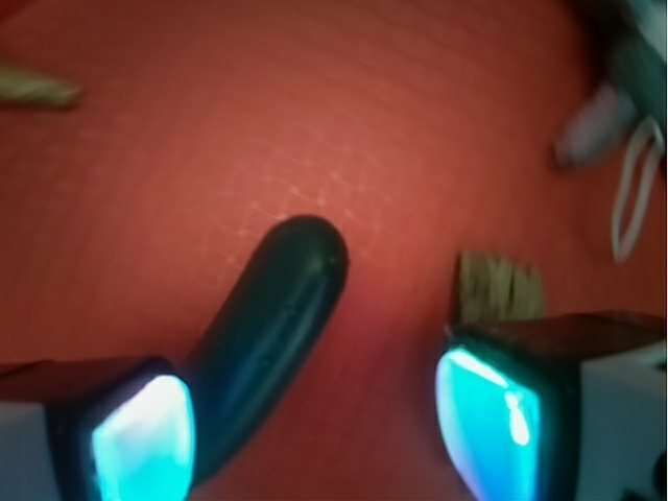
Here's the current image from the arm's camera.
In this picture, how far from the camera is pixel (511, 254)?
roughly 9.7 cm

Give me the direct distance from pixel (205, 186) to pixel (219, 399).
roughly 5.5 cm

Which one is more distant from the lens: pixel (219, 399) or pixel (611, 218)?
pixel (611, 218)

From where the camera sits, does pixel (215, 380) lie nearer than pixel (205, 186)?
yes

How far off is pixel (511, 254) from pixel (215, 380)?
roughly 8.5 cm

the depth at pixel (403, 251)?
roughly 9.6 cm

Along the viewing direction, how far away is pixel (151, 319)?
roughly 9.3 cm

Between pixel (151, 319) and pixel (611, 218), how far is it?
roughly 13.8 cm

